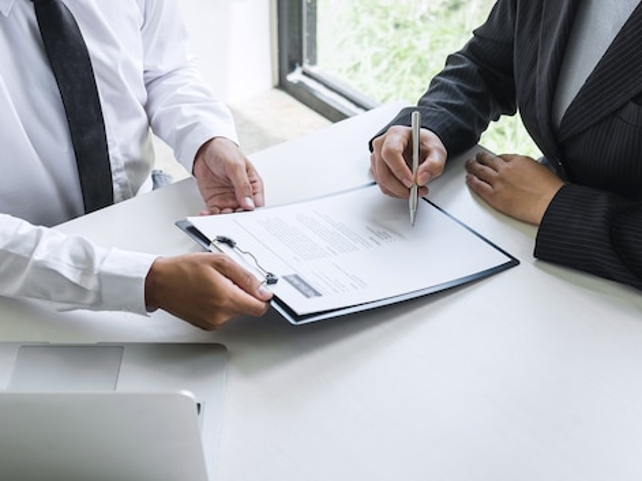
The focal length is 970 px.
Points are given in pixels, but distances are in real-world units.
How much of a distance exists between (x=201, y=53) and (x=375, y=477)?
2.31 meters

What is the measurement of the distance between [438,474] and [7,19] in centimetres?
92

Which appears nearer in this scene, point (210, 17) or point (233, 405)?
point (233, 405)

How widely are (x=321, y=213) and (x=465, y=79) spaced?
0.41m

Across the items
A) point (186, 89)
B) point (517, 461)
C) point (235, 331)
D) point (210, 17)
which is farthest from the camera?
point (210, 17)

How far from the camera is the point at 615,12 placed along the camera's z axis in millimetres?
1439

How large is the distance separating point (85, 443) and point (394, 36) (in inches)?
94.5

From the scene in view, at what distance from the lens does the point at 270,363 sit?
3.92 feet

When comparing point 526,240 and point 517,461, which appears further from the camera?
point 526,240

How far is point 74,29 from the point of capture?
4.87 feet

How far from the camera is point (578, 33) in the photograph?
1.50m

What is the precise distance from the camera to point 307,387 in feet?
3.79

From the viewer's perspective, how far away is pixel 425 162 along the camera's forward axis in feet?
4.83

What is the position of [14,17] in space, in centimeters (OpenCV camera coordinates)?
(-46, -33, 145)

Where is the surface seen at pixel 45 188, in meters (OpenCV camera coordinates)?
(-0.45, -0.08, 1.58)

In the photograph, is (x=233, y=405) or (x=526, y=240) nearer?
(x=233, y=405)

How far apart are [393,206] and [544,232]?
0.75ft

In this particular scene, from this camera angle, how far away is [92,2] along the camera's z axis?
1552mm

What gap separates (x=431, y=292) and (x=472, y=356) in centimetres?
12

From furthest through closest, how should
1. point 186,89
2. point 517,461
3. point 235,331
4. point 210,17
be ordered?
point 210,17 → point 186,89 → point 235,331 → point 517,461

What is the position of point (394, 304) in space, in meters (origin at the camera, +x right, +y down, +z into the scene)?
(0.10, 0.08, 1.28)

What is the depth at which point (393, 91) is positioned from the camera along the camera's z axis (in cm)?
322

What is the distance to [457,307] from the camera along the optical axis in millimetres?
1281
